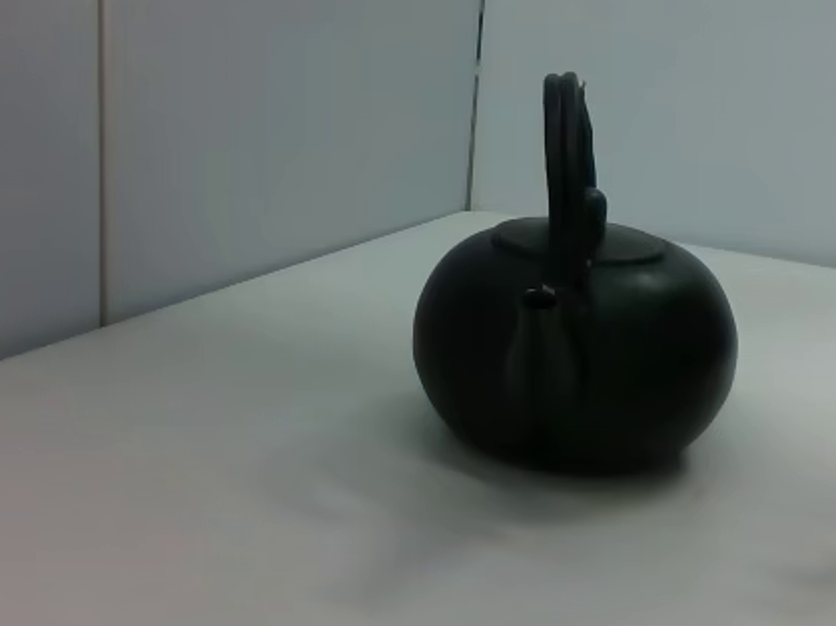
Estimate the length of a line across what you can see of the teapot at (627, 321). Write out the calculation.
Physical size ≈ 11.8 cm
Edge pixels: (477, 233), (732, 383)
Size in the image = sqrt((732 - 477)^2 + (383 - 233)^2) = 296 px
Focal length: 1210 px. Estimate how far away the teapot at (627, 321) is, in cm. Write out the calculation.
Distance from the camera = focal length * physical size / size in the image = 1210 * 11.8 / 296 = 48.2 cm
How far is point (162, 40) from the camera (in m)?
0.641
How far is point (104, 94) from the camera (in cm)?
61.3
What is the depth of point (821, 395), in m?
0.594
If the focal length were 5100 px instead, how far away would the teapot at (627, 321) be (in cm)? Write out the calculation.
Distance from the camera = focal length * physical size / size in the image = 5100 * 11.8 / 296 = 203.3 cm
